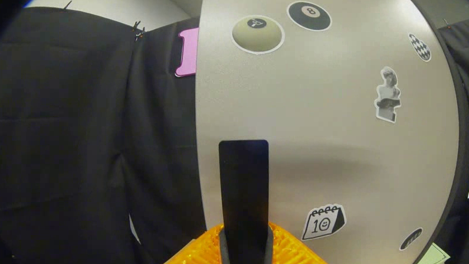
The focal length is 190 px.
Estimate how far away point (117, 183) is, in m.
0.413
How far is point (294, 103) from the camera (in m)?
0.148
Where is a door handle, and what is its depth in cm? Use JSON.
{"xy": [243, 205], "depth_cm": 11.9}
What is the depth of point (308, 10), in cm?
14.6
